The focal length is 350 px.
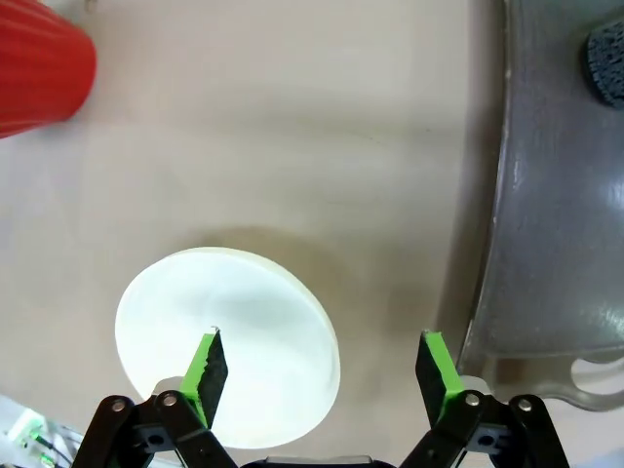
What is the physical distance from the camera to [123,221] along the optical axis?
0.19 m

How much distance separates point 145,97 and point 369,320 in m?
0.18

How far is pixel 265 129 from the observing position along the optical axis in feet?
0.57

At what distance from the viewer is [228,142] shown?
6.93 inches

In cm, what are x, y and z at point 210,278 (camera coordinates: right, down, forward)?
(-4.5, 1.5, 14.5)

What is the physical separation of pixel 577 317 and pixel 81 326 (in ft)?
1.14

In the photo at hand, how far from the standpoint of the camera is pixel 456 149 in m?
0.17

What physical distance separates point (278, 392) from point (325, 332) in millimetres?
44

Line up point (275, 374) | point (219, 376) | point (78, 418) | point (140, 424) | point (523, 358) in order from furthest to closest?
point (78, 418) → point (523, 358) → point (275, 374) → point (219, 376) → point (140, 424)

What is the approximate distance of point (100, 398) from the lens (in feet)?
0.77

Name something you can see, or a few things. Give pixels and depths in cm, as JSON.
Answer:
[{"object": "bowl", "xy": [235, 322], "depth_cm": 15.4}]

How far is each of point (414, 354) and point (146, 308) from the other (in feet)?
0.50

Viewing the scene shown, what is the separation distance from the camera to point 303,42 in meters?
0.16

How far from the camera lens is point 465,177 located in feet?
0.57

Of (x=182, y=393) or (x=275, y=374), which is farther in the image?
(x=275, y=374)

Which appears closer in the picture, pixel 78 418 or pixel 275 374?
pixel 275 374

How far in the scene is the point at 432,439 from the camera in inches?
3.01

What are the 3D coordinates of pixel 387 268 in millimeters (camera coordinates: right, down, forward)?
(38, 14, 189)
